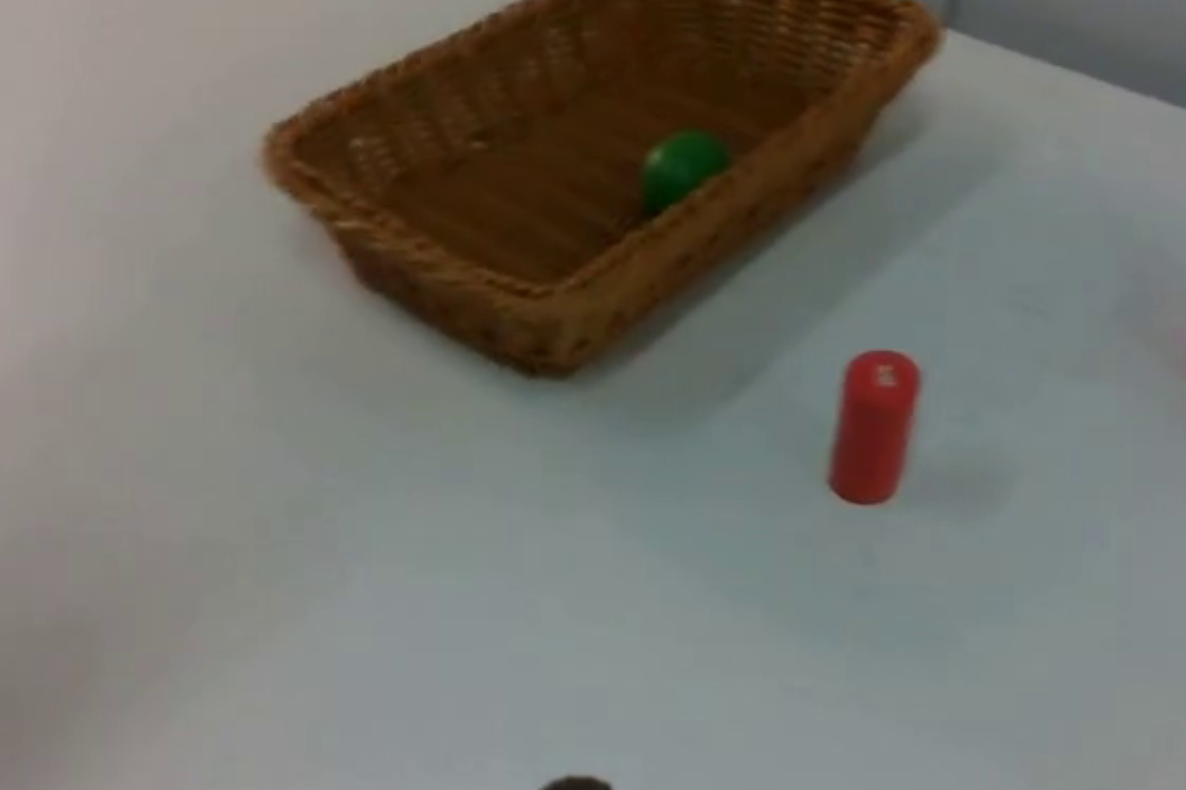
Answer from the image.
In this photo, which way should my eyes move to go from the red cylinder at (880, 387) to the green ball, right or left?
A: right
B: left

B

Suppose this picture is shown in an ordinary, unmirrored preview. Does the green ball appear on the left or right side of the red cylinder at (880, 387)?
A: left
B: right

A

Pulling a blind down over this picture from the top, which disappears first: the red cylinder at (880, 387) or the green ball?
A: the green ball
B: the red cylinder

A

